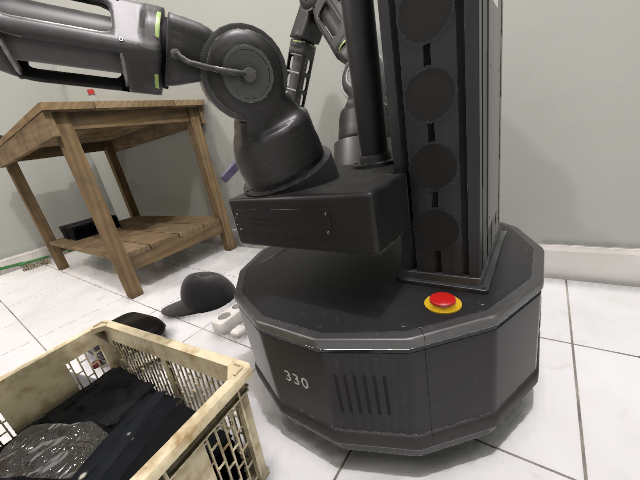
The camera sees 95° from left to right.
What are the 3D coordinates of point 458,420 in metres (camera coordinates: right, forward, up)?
(0.191, 0.407, -0.249)

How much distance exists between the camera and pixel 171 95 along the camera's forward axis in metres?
1.543

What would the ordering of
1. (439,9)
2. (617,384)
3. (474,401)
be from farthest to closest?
1. (617,384)
2. (474,401)
3. (439,9)

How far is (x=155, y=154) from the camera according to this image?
1847 mm

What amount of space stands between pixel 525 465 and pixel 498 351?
194mm

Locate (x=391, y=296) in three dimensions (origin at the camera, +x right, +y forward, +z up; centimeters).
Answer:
(10.7, 44.3, -8.5)

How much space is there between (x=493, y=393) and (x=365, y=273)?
0.250 m

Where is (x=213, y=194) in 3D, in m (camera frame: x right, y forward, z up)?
(-0.547, 1.516, 0.234)

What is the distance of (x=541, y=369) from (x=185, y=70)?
77.1cm

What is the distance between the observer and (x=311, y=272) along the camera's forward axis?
574mm

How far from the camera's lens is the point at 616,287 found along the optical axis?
29.70 inches

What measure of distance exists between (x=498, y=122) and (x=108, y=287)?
1.673 m

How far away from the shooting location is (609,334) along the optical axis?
2.027ft

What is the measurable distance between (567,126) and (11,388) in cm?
126.4

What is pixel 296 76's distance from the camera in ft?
2.866

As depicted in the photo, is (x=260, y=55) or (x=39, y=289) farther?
(x=39, y=289)

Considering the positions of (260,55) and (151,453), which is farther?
(151,453)

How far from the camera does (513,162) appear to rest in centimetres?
80.6

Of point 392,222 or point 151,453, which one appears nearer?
point 392,222

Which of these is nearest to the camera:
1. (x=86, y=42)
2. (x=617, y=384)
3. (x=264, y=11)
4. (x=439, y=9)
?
(x=86, y=42)

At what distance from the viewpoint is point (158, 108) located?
128.5cm

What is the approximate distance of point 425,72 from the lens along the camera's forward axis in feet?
1.170

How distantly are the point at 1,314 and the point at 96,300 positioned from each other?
47.7 cm
